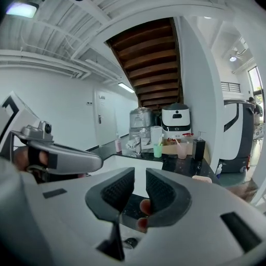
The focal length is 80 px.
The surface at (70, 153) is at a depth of 0.08 meters.
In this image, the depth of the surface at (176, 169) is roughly 0.37 meters.
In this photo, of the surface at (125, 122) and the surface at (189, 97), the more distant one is the surface at (125, 122).
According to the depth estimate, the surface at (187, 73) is 1.12 meters from the camera.
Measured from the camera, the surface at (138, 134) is 1.71 meters away.
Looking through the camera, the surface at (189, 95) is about 1.25 meters away.
